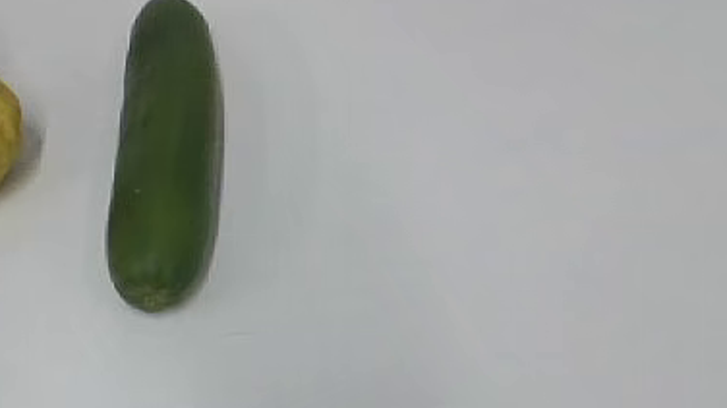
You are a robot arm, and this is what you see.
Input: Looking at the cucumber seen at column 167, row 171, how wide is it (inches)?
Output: 1.8
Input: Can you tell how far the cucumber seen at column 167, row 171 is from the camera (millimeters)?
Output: 388
